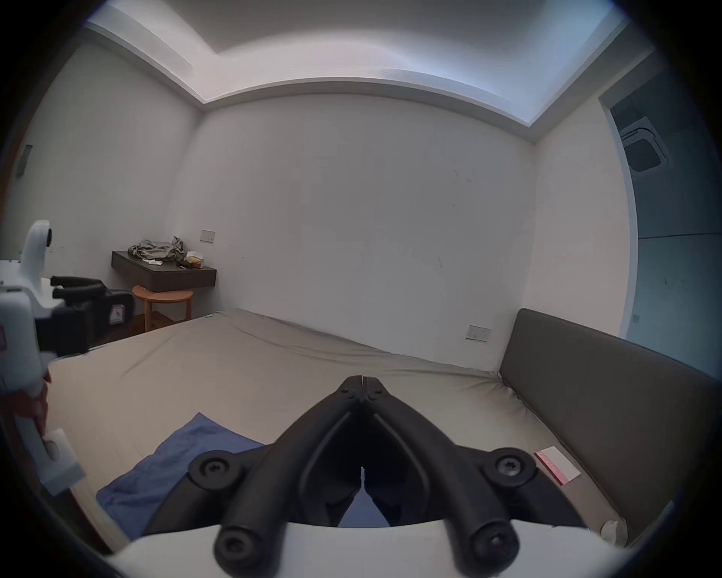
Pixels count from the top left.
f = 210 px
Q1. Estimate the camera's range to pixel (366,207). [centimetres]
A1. 132.2 centimetres

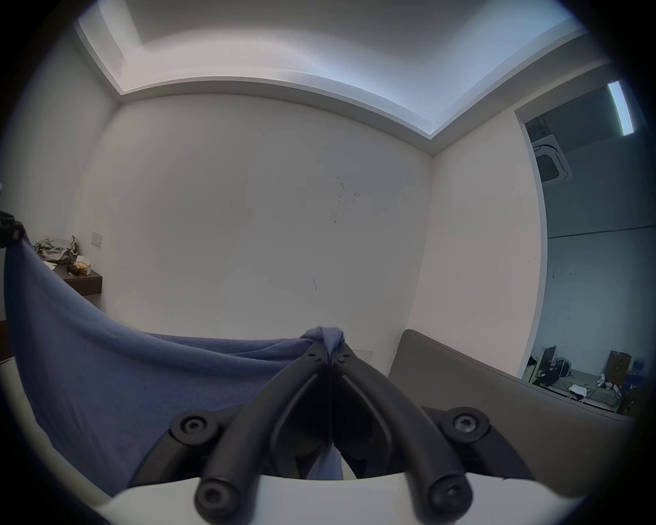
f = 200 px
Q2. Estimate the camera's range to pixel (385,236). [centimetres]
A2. 121.5 centimetres

